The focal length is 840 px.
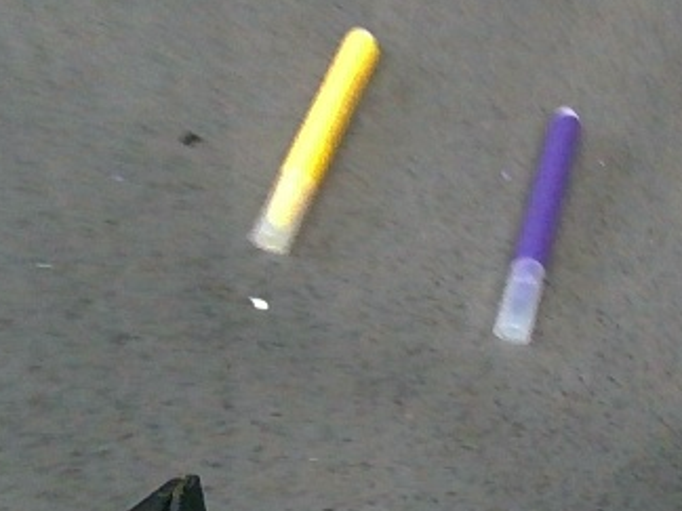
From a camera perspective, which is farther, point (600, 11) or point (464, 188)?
point (600, 11)

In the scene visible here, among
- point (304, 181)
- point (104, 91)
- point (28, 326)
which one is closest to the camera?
point (28, 326)

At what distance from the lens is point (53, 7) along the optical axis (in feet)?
1.418

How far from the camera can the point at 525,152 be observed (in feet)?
1.355

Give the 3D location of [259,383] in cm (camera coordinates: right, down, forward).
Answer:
(-3.1, 5.0, 33.0)

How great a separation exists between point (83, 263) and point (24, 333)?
0.119 ft

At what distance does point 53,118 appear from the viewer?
1.293 feet

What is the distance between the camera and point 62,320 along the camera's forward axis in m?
0.337

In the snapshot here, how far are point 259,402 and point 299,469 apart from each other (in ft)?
0.102

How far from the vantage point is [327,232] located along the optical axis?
1.226ft

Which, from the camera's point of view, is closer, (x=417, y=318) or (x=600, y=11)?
(x=417, y=318)

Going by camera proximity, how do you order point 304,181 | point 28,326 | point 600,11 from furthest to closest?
1. point 600,11
2. point 304,181
3. point 28,326

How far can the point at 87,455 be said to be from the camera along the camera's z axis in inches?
12.09

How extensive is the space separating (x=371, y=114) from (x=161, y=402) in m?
0.175

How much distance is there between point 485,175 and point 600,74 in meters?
0.106

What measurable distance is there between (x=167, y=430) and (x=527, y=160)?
0.698ft

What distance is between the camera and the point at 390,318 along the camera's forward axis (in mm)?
352

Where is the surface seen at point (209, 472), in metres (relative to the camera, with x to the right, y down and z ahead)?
(-0.047, 0.079, 0.308)

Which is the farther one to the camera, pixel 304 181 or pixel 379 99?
pixel 379 99

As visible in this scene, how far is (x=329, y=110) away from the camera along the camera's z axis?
39.8 cm

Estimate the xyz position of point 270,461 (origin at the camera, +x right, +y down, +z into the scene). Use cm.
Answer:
(-2.6, 7.6, 31.2)

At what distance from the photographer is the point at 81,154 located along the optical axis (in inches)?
15.12
